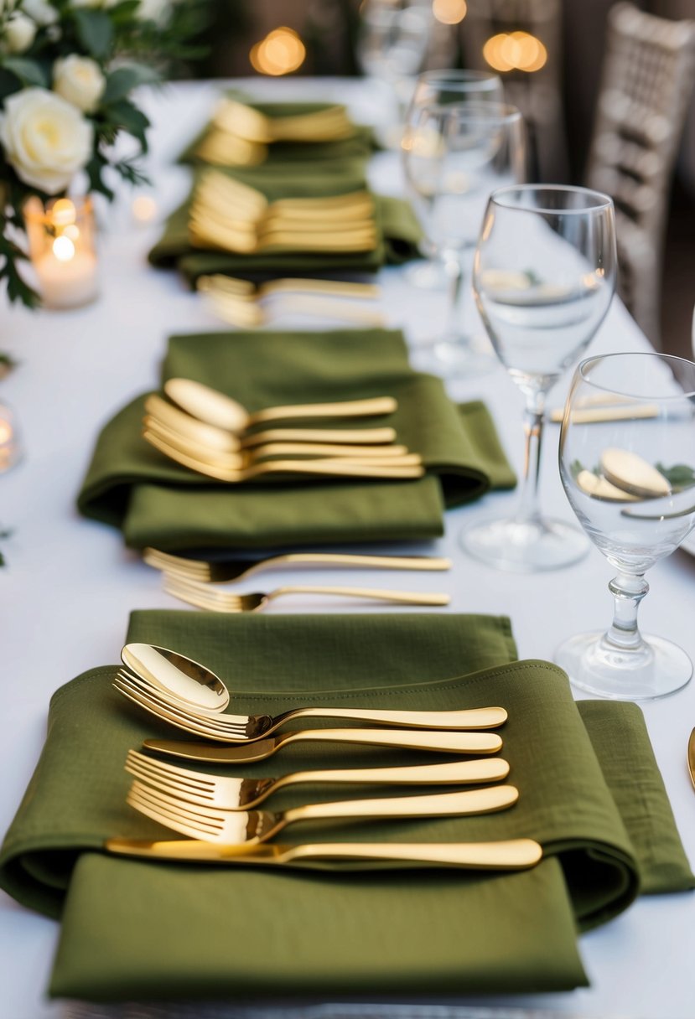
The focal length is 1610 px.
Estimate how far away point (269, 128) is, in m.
1.932
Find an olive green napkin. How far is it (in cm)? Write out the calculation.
Position in the image: (294, 504)
Edges: (86, 476), (493, 427)
Size in pixels = √((493 - 86)² + (476 - 427)²) = 410 px
Physical size ≈ 26.9 cm
Distance = focal length × physical size / size in pixels = 1610 × 26.9 / 410 = 105.6 cm
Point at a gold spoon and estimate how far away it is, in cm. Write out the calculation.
Position in the image: (246, 419)
Edges: (168, 396), (391, 413)
Size in pixels = √((391 - 168)² + (413 - 396)²) = 224 px
Physical size ≈ 15.6 cm
Distance = focal length × physical size / size in pixels = 1610 × 15.6 / 224 = 112.1 cm
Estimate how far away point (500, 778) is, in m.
0.788
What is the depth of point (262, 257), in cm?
145.4
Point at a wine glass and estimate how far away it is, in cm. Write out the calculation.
Position in the image: (541, 338)
Edges: (523, 570), (551, 188)
Size in pixels = √((551 - 523)² + (570 - 188)²) = 383 px
Physical size ≈ 23.7 cm
Distance = focal length × physical size / size in pixels = 1610 × 23.7 / 383 = 99.6 cm
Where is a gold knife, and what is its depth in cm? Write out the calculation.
Position in the image: (343, 850)
Edges: (104, 845), (541, 854)
Size in pixels = √((541 - 104)² + (854 - 845)²) = 437 px
Physical size ≈ 20.3 cm
Distance = focal length × physical size / size in pixels = 1610 × 20.3 / 437 = 74.8 cm
